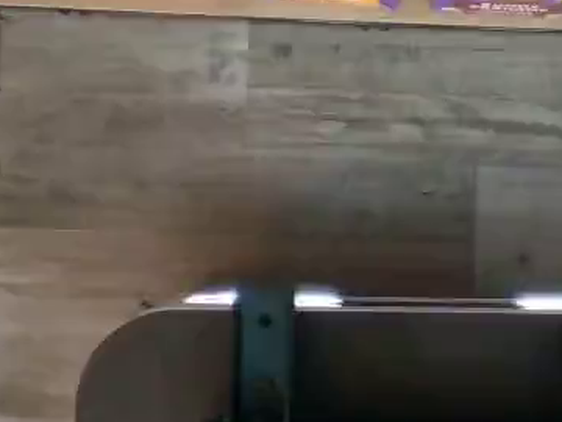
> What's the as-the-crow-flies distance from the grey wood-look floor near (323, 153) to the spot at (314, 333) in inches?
13.9
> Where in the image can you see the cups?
not in frame
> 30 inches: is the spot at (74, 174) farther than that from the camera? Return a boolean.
true
